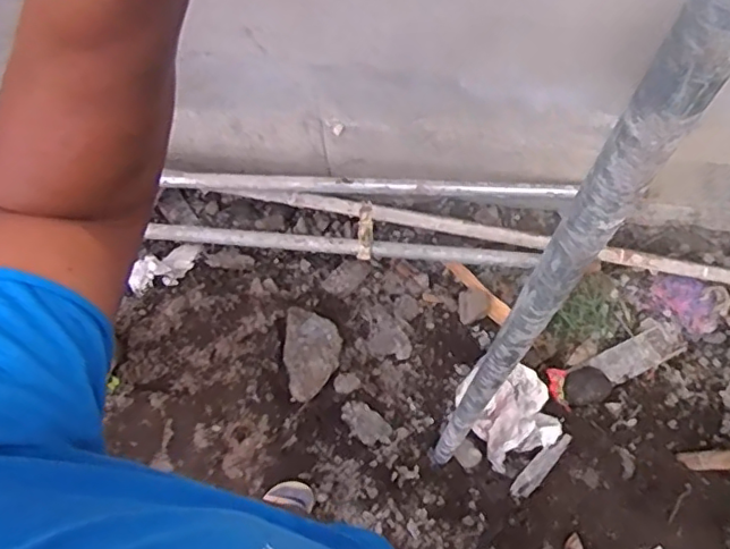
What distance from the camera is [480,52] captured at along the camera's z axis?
1.556 meters

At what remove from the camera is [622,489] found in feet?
5.548

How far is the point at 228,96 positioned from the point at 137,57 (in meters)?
1.521

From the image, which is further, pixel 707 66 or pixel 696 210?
pixel 696 210

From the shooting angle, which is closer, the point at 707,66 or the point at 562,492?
the point at 707,66

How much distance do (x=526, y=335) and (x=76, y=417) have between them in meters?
0.630

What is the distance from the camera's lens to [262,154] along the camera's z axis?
1.975m

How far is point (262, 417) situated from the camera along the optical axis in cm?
155.0

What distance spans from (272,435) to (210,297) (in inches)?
17.49

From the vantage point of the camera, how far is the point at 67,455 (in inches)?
11.56

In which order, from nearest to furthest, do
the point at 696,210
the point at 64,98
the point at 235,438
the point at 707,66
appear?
the point at 64,98
the point at 707,66
the point at 235,438
the point at 696,210

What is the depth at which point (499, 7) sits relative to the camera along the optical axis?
1435 millimetres

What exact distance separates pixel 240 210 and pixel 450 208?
0.688 meters

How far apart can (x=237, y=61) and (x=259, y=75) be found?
0.090m

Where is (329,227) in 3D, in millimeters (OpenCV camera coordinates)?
(-119, -157, 2116)

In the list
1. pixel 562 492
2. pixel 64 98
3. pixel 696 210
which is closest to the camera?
pixel 64 98

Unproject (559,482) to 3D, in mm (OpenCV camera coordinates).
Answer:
(519, 555, 1691)

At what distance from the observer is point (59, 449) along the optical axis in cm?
29.3

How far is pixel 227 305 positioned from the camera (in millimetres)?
1744

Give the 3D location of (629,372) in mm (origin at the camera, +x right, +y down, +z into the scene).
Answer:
(813, 301, 1945)

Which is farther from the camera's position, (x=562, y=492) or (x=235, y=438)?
(x=562, y=492)

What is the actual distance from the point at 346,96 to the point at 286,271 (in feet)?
1.809

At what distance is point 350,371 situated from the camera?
169.6 cm
